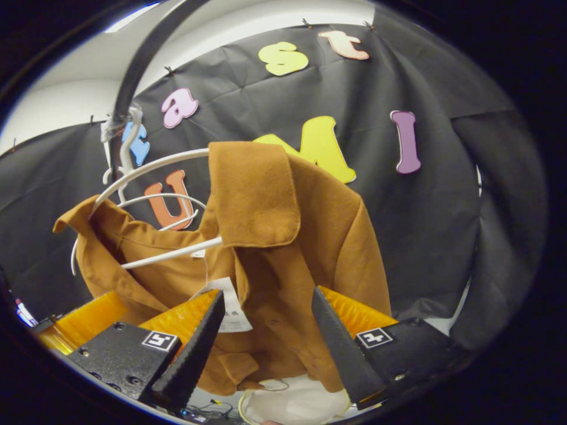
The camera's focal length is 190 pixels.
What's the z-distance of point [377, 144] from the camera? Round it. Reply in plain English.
63 centimetres, roughly.

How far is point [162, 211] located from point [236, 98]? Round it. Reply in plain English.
It's about 67 centimetres.

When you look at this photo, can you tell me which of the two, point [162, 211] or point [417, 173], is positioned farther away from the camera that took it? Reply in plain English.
Farther: point [162, 211]

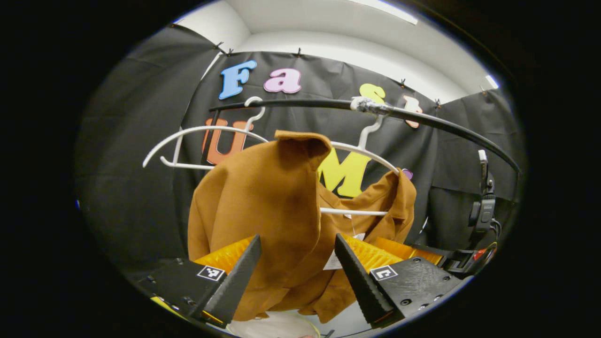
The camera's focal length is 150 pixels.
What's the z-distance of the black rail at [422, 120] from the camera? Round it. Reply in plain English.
13 centimetres, roughly.

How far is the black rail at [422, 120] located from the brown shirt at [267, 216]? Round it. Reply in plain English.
It's about 22 centimetres.

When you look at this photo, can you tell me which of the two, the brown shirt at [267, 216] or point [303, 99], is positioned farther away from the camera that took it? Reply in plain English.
Farther: point [303, 99]

